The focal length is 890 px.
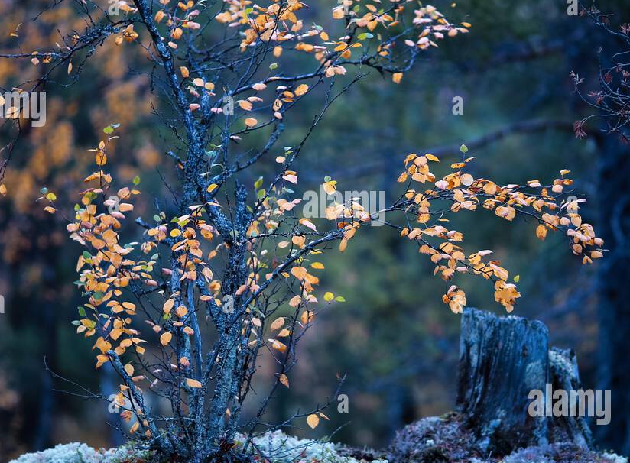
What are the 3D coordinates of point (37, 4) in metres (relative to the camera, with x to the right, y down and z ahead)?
(-4.76, -3.90, 15.46)

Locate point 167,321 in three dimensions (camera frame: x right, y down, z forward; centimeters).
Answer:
(-95, 58, 572)

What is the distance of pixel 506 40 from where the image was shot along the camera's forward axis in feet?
40.7

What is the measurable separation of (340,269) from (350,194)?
1284 cm

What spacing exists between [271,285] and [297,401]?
706 inches

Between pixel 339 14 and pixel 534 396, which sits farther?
pixel 534 396

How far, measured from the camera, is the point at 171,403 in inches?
236

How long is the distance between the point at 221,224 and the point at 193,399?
1.18 m

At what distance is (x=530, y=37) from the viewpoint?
495 inches

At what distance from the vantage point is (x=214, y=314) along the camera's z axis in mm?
5980

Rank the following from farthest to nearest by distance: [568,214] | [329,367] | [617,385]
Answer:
[329,367] > [617,385] > [568,214]

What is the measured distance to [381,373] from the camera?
47.0 feet

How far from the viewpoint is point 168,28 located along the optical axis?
6615 mm

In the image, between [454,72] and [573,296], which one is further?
[573,296]

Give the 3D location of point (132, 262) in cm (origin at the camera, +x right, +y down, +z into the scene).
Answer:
(-115, 20, 566)

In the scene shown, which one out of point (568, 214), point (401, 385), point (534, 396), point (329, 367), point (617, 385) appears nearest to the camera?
point (568, 214)

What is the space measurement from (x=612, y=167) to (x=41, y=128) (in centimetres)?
930

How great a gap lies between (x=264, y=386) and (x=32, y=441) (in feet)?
28.5

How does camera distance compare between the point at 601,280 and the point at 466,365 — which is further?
the point at 601,280

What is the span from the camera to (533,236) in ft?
61.7

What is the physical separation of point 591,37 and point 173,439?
8233mm

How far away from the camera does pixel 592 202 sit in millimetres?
15650

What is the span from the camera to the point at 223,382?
19.5 feet
